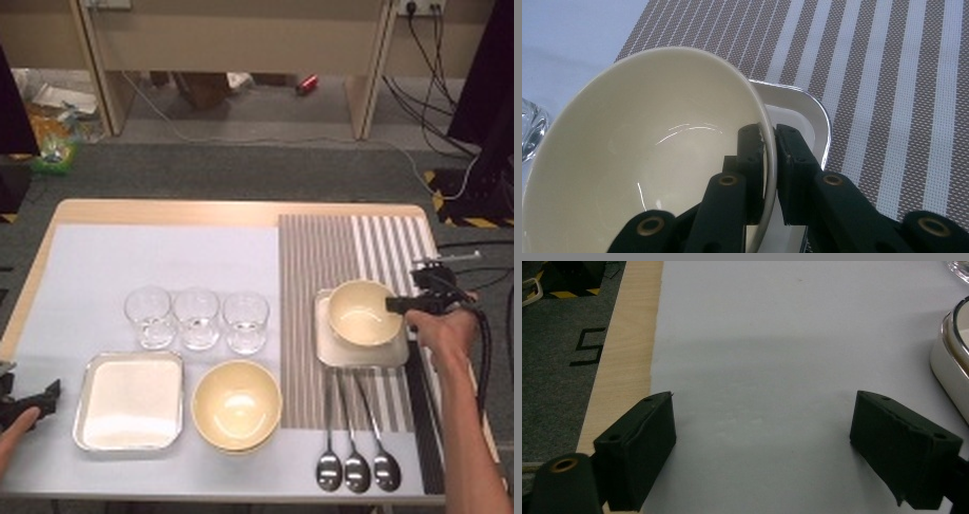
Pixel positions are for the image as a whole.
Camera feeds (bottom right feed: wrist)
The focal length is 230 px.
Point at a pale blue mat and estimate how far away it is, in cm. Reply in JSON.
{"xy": [775, 329], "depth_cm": 13.5}
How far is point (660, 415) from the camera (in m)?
0.078
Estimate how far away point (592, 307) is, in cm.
106.4
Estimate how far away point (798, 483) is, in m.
0.094
